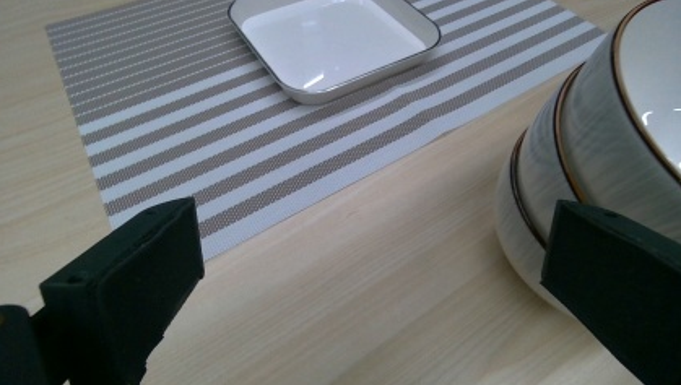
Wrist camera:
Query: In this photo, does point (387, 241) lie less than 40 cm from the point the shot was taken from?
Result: yes
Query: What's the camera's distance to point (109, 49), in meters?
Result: 0.310 m
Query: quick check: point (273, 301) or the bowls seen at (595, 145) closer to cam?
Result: the bowls seen at (595, 145)
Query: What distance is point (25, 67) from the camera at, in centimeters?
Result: 29.5 cm
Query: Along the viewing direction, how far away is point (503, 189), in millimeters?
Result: 179 mm
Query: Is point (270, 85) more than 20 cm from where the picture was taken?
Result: yes
